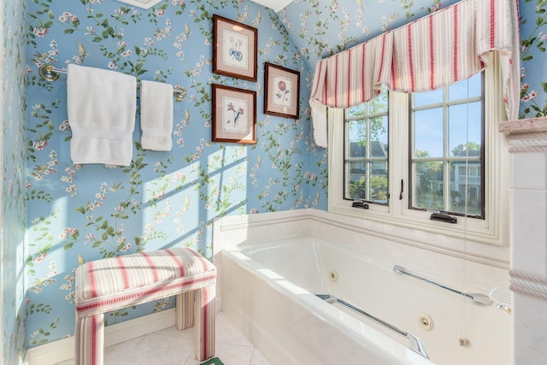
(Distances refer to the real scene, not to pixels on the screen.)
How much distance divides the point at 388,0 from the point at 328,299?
2044 mm

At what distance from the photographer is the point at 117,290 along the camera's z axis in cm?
134

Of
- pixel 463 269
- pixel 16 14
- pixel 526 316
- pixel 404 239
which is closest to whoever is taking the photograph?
pixel 526 316

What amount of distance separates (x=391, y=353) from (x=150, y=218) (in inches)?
59.9

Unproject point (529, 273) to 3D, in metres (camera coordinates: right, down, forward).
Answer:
(0.52, 0.19, 0.59)

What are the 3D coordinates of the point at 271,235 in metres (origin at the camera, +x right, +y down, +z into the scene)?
(-0.02, 0.45, 2.44)

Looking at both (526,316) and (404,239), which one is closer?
(526,316)

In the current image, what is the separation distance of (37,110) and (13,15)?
48cm

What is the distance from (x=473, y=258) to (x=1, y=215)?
218 cm

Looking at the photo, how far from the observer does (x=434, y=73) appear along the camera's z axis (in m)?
1.64

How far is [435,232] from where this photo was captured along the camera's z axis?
177cm

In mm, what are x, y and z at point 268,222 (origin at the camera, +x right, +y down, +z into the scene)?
(-40, 338, 2422)

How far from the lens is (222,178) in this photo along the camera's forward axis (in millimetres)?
2148

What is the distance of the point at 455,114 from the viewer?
1.72 meters

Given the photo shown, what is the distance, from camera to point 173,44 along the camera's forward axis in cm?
190

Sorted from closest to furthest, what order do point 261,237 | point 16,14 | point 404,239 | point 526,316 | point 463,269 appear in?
point 526,316, point 16,14, point 463,269, point 404,239, point 261,237

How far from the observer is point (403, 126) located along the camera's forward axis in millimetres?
1947

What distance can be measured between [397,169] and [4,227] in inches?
82.1

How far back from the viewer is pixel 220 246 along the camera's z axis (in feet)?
7.05

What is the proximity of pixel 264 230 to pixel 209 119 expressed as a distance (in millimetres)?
992

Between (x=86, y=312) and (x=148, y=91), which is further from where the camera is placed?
(x=148, y=91)

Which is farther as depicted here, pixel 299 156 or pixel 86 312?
pixel 299 156

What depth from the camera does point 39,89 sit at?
1.51 meters
